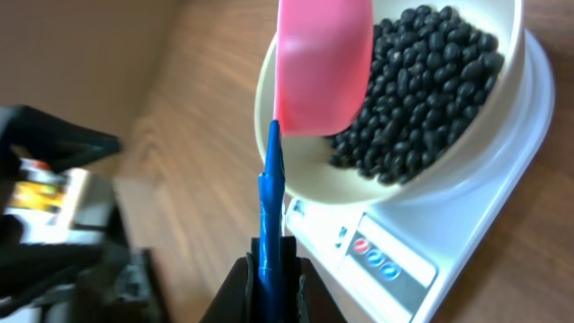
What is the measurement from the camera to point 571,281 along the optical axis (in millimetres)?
178

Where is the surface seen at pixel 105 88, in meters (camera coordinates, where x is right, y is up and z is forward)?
(-0.465, 0.188, 0.822)

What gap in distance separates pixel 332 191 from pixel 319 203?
3.1 centimetres

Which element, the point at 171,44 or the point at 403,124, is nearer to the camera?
the point at 403,124

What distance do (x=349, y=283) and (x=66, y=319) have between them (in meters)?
0.363

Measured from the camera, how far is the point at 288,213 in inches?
12.79

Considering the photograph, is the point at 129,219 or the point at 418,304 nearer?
the point at 418,304

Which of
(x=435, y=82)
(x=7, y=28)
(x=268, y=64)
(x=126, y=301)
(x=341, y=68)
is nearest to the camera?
(x=341, y=68)

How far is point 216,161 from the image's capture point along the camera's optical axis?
490mm

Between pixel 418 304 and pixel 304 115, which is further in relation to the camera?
pixel 418 304

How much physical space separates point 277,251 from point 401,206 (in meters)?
0.168

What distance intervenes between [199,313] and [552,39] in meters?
0.460

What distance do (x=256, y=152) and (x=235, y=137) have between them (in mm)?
63

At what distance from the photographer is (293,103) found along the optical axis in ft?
0.405

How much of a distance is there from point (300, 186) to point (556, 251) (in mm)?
145

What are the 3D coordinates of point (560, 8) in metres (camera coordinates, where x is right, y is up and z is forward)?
(0.169, 0.094, 0.205)

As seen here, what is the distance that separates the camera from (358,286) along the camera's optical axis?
0.252 m

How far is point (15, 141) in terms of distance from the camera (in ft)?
0.794

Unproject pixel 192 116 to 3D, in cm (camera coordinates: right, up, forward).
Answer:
(-17.0, 8.1, 59.0)

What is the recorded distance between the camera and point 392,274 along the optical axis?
9.07 inches

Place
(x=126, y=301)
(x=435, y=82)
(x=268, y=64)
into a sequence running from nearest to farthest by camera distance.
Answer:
(x=435, y=82) → (x=268, y=64) → (x=126, y=301)

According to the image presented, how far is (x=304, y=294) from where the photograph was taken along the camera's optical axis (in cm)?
7.1

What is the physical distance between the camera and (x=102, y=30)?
0.764m
